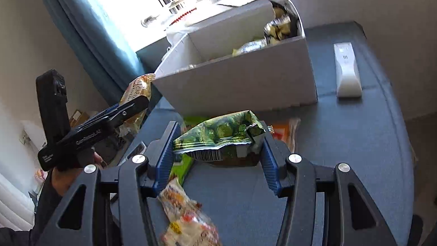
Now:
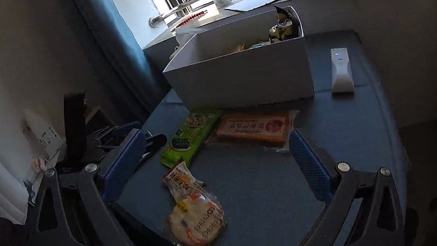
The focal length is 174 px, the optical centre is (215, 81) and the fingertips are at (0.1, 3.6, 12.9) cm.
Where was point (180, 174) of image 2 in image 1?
[173, 192]
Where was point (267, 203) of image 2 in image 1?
[265, 226]
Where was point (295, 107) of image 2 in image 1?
[296, 115]
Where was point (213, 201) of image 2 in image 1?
[206, 224]
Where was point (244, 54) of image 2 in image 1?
[240, 58]
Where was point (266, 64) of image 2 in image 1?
[262, 69]
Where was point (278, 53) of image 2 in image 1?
[277, 56]
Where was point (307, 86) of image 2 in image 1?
[310, 90]
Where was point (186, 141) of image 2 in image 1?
[178, 155]
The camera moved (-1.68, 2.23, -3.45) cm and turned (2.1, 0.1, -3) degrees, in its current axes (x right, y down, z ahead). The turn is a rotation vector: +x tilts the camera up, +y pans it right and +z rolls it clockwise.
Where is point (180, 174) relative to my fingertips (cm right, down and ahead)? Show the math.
Match in image 1: (173, 192)
Lens distortion: too large to triangulate
Depth by eye ≈ 23.9 cm
Right of the camera ≈ -5.4 cm
Down from the camera ≈ 14.5 cm
Offset = (right, down, depth) - fingertips = (-5.4, 14.5, 23.9) - (0.1, 3.6, 12.9) = (-5.5, 10.9, 11.0) cm
Would the fingertips close on that exact spot? no
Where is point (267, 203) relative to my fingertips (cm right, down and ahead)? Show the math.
Match in image 1: (265, 226)
Lens distortion: too large to triangulate
Depth by eye ≈ 17.2 cm
Right of the camera ≈ 6.6 cm
Down from the camera ≈ 15.5 cm
Offset = (right, down, depth) - fingertips = (6.6, 15.5, 17.2) - (0.1, 3.6, 12.9) = (6.5, 11.9, 4.3) cm
Would the fingertips close on that exact spot? no
